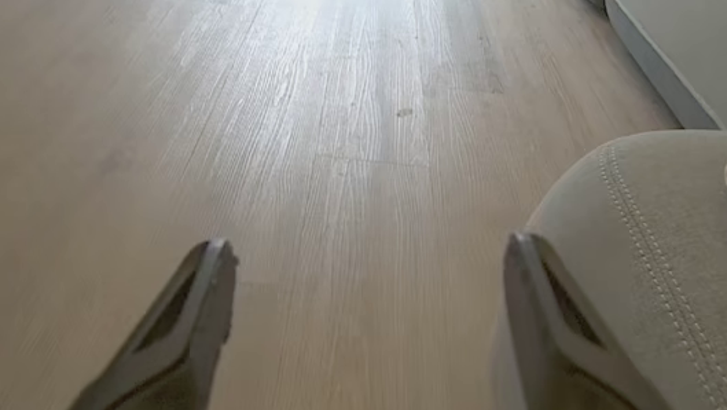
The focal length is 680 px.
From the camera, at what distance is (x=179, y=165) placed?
3.238ft

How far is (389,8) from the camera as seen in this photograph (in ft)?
5.194

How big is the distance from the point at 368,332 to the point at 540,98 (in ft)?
2.315

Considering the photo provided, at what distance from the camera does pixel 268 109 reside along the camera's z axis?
1149 mm

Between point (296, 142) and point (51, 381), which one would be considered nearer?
point (51, 381)

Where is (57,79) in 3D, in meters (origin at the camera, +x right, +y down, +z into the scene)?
(-0.526, -0.216, 1.152)

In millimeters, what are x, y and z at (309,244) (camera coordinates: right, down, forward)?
(-68, 50, 880)

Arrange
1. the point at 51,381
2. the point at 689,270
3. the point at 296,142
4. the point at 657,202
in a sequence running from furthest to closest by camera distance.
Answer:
the point at 296,142, the point at 51,381, the point at 657,202, the point at 689,270

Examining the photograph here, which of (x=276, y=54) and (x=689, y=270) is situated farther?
(x=276, y=54)

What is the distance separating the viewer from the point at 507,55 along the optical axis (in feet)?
4.695

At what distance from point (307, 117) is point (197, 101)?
19.1 centimetres

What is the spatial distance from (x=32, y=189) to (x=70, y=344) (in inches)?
11.48

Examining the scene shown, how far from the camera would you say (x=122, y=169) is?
966 millimetres

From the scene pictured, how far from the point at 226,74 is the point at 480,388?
76.5 centimetres

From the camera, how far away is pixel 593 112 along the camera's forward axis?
1.262 metres

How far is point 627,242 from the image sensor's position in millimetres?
406

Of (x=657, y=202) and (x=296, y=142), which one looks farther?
(x=296, y=142)

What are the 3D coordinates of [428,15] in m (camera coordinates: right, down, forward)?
(0.153, -0.446, 1.577)

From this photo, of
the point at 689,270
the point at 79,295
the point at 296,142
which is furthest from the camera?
the point at 296,142

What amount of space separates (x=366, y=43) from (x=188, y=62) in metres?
0.371

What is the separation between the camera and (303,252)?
865 mm

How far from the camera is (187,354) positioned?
9.2cm

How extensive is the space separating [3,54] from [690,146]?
1175mm
